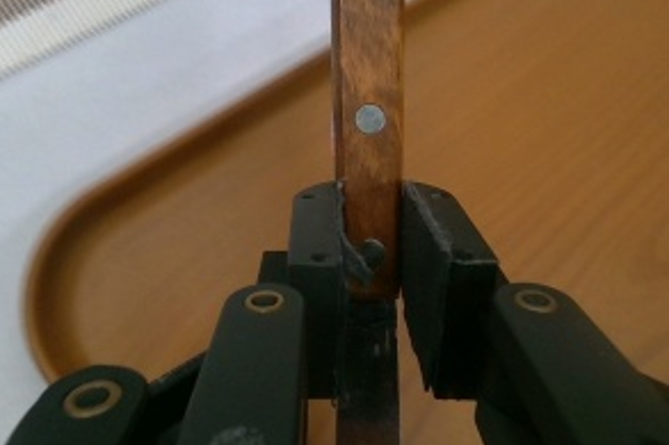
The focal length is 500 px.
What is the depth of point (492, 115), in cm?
17.3
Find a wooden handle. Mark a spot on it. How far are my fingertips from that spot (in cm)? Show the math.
Where the fingertips would meet: at (364, 247), depth ≈ 11.2 cm
Wooden handle: at (364, 208), depth ≈ 10.2 cm
Ahead = object depth - fingertip depth = 10.2 - 11.2 = -1.0 cm
Right of the fingertips ≈ -0.1 cm
Down from the fingertips ≈ -0.9 cm
Straight-line distance = √(ahead² + right² + down²) = √((-1.0)² + (-0.1)² + (-0.9)²) = 1.3 cm
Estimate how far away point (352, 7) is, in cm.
9.5
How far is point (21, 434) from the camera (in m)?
0.05
